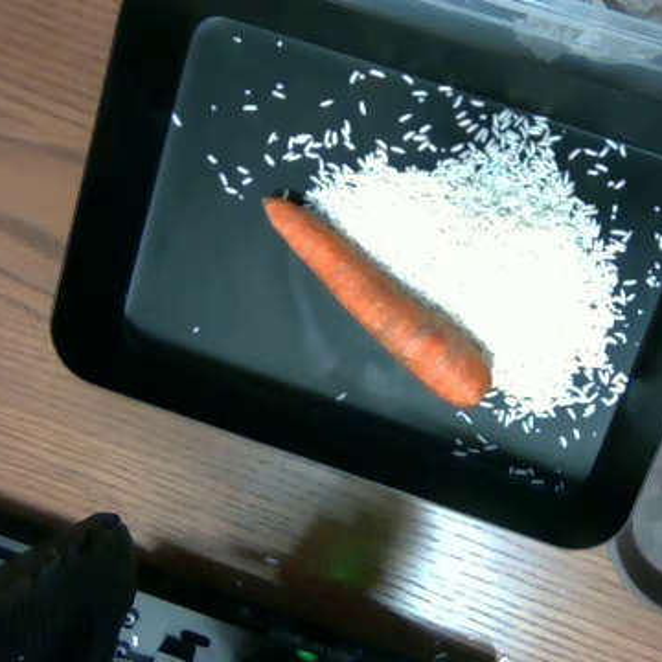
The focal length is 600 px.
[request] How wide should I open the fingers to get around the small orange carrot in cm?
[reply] Best guess: 2.7cm.
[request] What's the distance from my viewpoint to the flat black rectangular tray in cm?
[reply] Its depth is about 29.9cm.
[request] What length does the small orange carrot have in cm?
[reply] That's around 13.4cm.
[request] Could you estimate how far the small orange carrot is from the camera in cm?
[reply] 27.3cm from the camera.
